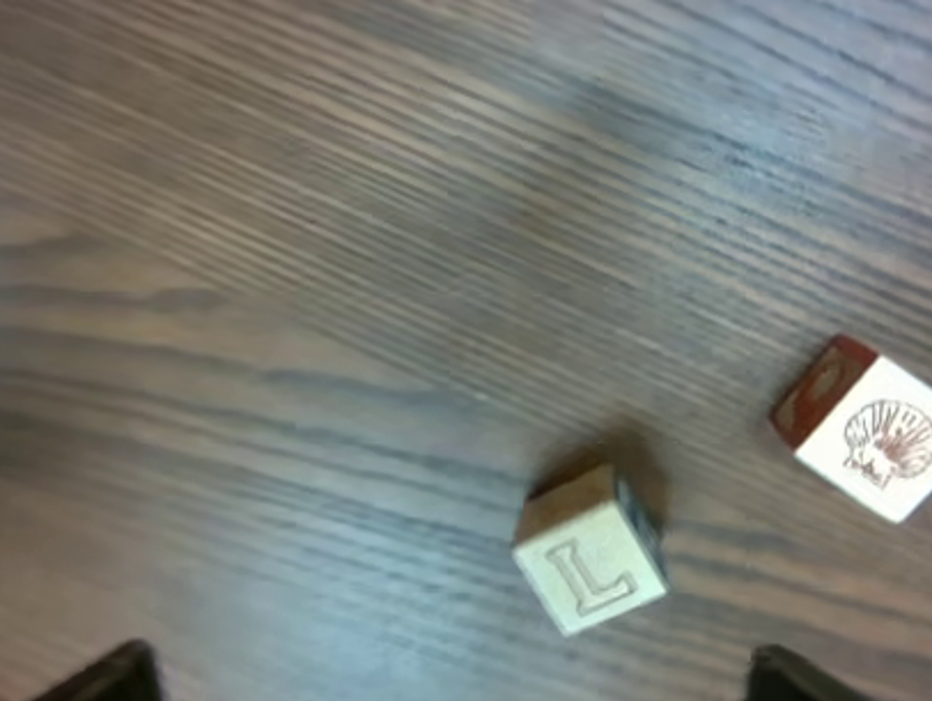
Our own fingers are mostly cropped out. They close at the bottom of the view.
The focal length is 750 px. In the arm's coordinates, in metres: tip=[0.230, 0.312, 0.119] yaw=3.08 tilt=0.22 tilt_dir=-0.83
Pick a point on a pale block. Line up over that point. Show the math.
Pale block: pixel (586, 536)
Spot straight below the gripper: (521, 413)
Gap right in the picture ≈ 0.019 m
Gap up in the picture ≈ -0.022 m
Picture right, in the arm's axes = (cos(yaw), sin(yaw)) = (cos(3.08), sin(3.08)) = (-0.998, 0.062)
Picture up, in the arm's axes = (-sin(yaw), cos(yaw)) = (-0.062, -0.998)
Move = gap right × picture right + gap up × picture up = 0.019 × (-0.998, 0.062) + (-0.022) × (-0.062, -0.998) = (-0.018, 0.023) m
Target = tip + move = (0.230, 0.312) + (-0.018, 0.023) = (0.212, 0.335) m
Distance to move = √((-0.018)² + 0.023²) = 0.029 m
Lined up before moving (within 0.02 m)? 0.029 ≥ 0.02, so no
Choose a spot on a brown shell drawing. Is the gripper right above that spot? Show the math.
Brown shell drawing: pixel (887, 433)
Spot straight below the gripper: (521, 413)
Gap right in the picture ≈ 0.086 m
Gap up in the picture ≈ 0.009 m (measured parallel to the ground, though from here the point appears below the landing spot)
Picture right, in the arm's axes = (cos(yaw), sin(yaw)) = (cos(3.08), sin(3.08)) = (-0.998, 0.062)
Picture up, in the arm's axes = (-sin(yaw), cos(yaw)) = (-0.062, -0.998)
Move = gap right × picture right + gap up × picture up = 0.086 × (-0.998, 0.062) + 0.009 × (-0.062, -0.998) = (-0.086, -0.004) m
Target = tip + move = (0.230, 0.312) + (-0.086, -0.004) = (0.144, 0.308) m
Distance to move = √((-0.086)² + (-0.004)²) = 0.086 m
Lined up (within 0.02 m)? 0.086 ≥ 0.02, so no
